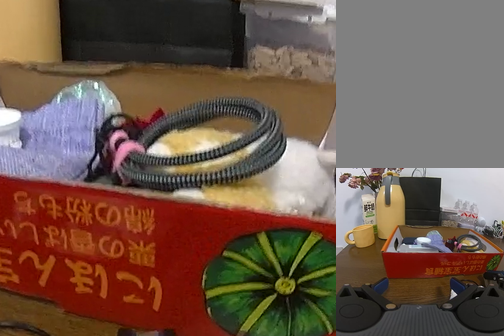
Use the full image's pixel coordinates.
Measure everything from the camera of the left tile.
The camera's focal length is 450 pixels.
Camera-to-spot at [307, 294] range (metres)? Tell me briefly. The camera is 0.157 m from the spot at [307, 294].
Which of the spot at [328, 118] and the spot at [76, 308] is at the greater distance from the camera? Tell me briefly. The more distant is the spot at [328, 118].
What depth would a depth sensor at the camera report for the spot at [262, 196] (metres)? Tell me briefly. About 0.210 m.
Camera distance of the spot at [179, 309] (metres)? Tell me briefly. Maybe 0.177 m.
